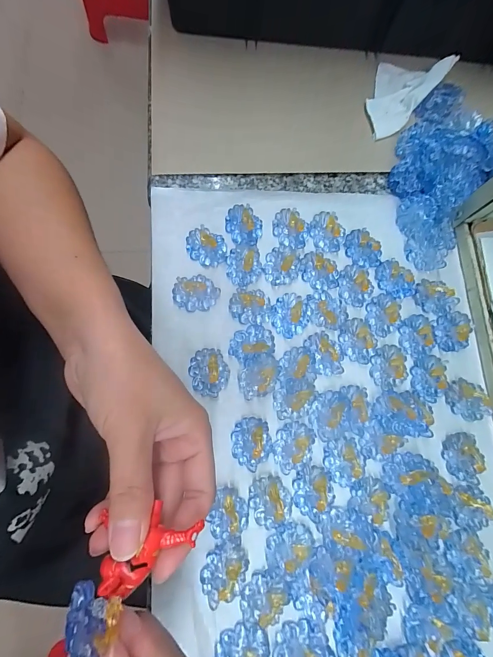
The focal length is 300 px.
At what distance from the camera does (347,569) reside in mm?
209

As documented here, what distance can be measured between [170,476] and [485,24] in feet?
1.45

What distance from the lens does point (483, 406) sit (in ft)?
0.81

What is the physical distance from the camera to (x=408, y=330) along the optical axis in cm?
25.8

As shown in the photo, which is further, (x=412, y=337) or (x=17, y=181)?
(x=412, y=337)

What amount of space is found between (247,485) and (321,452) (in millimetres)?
62

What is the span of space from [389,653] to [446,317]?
25.0 centimetres

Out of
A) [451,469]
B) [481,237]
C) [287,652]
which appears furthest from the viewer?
[481,237]

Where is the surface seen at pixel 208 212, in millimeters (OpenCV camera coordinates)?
(-34, -104, 270)

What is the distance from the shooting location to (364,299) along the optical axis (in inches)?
10.30

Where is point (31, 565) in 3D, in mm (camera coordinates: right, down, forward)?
(-185, 203, 258)

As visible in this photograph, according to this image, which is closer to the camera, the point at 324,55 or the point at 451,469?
the point at 451,469

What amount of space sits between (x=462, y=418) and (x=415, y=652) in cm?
16.5

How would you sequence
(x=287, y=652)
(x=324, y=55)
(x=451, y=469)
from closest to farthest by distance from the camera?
(x=287, y=652), (x=451, y=469), (x=324, y=55)

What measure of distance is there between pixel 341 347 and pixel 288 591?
0.18 meters

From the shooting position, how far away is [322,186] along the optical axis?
280 millimetres

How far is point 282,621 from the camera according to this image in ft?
0.69

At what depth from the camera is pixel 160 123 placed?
487mm

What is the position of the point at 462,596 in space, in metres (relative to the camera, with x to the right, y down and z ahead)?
(0.156, 0.193, 0.217)

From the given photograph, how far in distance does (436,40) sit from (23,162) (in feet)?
1.22

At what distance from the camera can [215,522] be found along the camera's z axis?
0.22 metres

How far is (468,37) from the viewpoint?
0.902 feet

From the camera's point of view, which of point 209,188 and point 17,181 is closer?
point 17,181
